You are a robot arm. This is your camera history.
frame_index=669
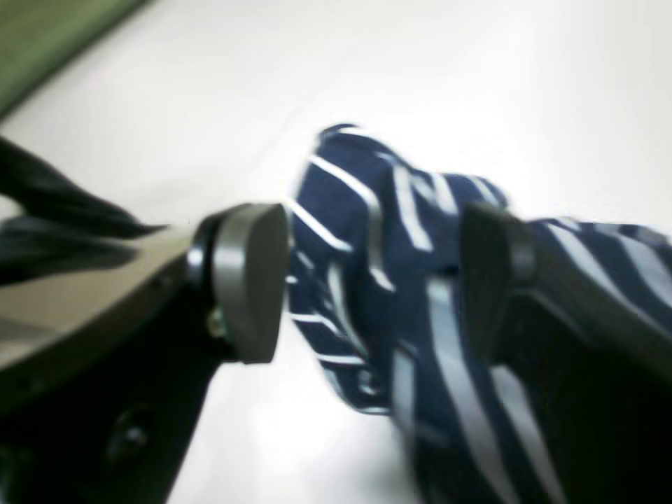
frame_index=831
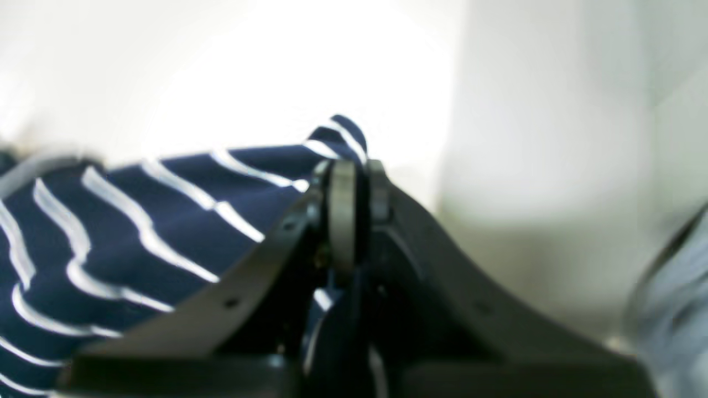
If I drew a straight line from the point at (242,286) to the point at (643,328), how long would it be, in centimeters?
30.2
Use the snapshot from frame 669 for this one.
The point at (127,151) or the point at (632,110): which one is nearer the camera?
point at (632,110)
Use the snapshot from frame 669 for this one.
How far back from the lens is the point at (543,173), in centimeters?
29.1
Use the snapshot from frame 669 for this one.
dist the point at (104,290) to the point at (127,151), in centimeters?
14.2
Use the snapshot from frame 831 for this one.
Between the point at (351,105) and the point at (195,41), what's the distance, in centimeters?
15.3
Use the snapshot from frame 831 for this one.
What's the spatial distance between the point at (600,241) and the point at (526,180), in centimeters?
7.5
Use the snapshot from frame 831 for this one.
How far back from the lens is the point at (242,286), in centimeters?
6.4
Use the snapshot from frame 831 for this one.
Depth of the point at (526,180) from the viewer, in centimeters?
24.8
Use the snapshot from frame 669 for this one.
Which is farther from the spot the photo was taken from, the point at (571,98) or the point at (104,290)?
point at (104,290)
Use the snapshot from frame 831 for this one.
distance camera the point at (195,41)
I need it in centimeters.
27.0
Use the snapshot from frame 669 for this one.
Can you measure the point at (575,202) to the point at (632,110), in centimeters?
9.0
